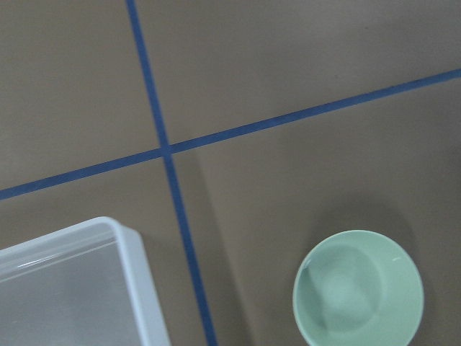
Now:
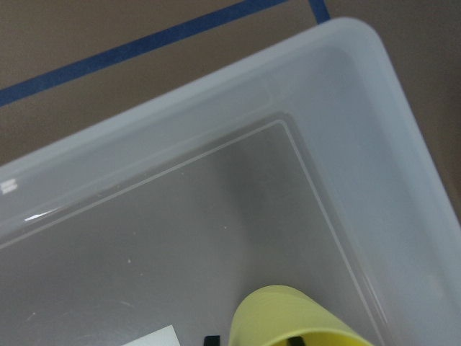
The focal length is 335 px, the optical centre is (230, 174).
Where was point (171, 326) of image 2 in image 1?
out of view
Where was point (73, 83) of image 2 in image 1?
out of view
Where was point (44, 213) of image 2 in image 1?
out of view
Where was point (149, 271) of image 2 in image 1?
out of view
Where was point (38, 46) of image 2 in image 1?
out of view
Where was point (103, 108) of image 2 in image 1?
out of view
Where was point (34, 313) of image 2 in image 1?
out of view
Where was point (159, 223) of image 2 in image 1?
out of view
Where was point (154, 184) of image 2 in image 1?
out of view
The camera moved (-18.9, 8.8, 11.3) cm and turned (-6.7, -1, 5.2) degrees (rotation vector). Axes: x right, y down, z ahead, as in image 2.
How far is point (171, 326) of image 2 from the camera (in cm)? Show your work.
Match in image 1: out of view, so can't triangulate
Estimated depth ≈ 21.4 cm
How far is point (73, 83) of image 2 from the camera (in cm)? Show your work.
Match in image 1: out of view, so can't triangulate
Estimated depth ≈ 21.6 cm
